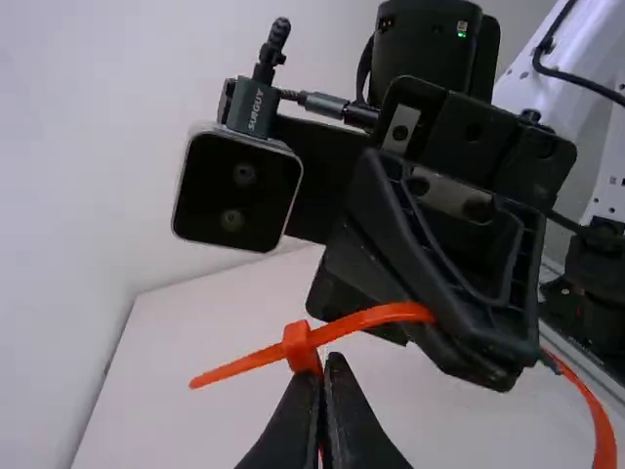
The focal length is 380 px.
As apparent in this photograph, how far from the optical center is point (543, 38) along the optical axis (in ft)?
0.914

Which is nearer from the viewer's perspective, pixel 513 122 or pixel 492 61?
pixel 513 122

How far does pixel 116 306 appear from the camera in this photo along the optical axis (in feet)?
2.697

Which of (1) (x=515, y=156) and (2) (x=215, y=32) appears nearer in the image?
(1) (x=515, y=156)

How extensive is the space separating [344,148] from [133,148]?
765mm

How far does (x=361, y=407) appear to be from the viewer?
0.067 metres

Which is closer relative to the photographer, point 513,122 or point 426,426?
point 513,122

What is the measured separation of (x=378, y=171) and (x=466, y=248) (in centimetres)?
3.9

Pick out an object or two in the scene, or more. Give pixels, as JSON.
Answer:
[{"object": "tie", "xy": [293, 350]}]

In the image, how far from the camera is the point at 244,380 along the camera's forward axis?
1.931ft

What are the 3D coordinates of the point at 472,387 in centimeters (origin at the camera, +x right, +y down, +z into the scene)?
(19.8, 19.6, 49.7)

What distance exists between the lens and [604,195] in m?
0.382

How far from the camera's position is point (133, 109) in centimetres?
75.8

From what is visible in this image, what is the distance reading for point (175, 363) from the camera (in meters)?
0.657

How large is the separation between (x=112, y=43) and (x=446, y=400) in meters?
0.824

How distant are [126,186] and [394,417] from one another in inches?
27.43

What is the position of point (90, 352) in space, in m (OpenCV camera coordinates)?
(-0.408, 0.201, 0.668)

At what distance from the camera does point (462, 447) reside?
0.427m
